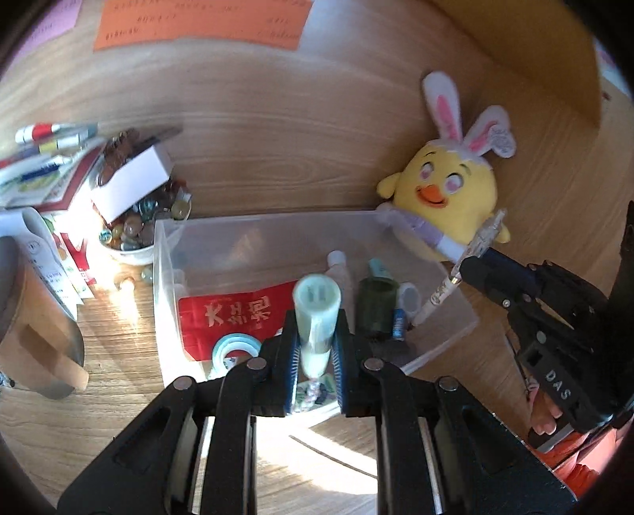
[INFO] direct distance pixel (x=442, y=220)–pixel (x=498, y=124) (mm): 195
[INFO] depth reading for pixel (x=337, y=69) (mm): 214
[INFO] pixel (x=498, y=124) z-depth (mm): 251
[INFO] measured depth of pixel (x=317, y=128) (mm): 269
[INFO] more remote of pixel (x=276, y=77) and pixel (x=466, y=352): pixel (x=466, y=352)
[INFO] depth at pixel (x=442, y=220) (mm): 280
